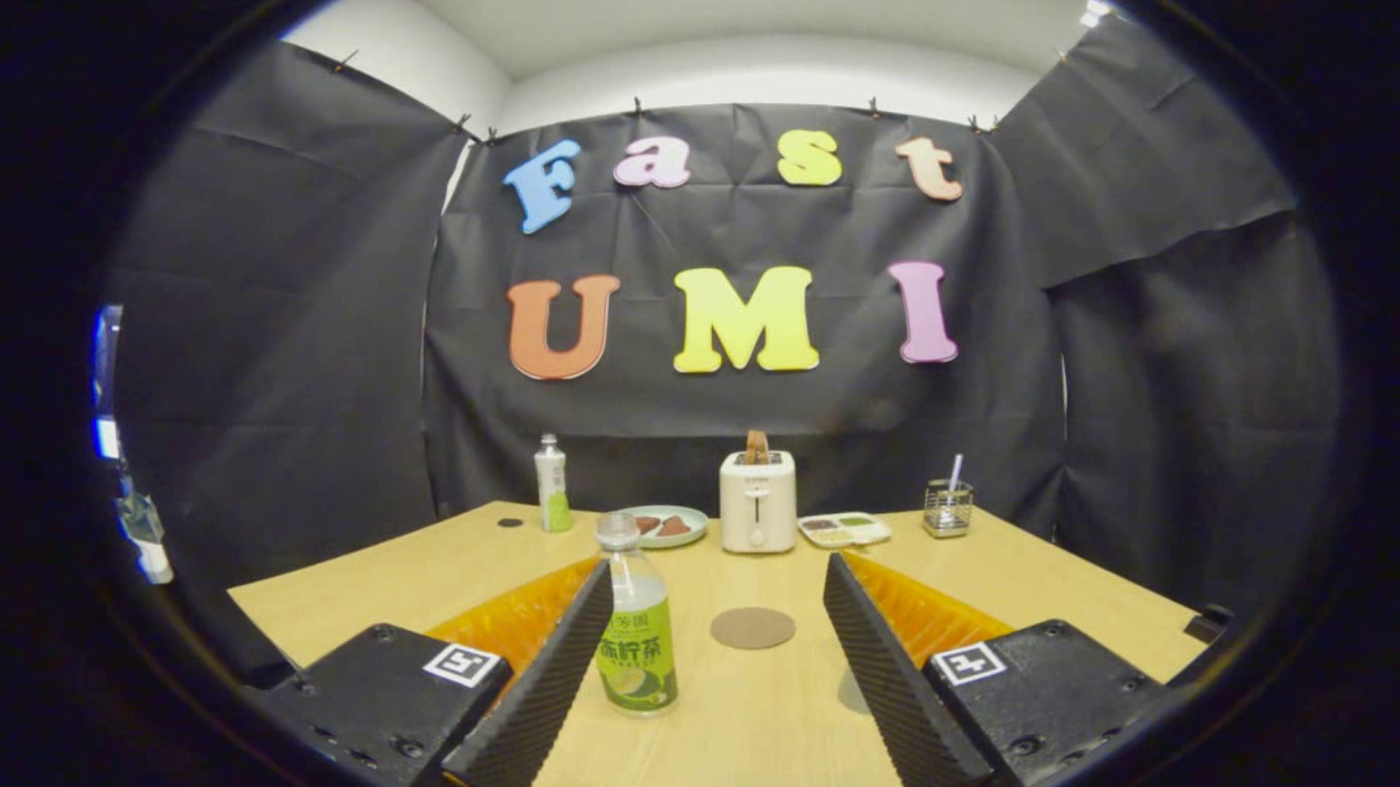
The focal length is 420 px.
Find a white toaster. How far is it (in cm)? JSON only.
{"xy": [758, 503], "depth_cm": 64.4}
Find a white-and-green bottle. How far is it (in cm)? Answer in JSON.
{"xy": [552, 484], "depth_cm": 74.1}
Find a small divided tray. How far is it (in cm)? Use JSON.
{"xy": [842, 530], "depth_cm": 70.8}
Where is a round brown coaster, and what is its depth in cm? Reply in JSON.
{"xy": [754, 628], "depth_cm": 39.5}
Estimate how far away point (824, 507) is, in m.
0.93
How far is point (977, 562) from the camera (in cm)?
51.2
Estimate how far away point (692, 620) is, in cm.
41.7
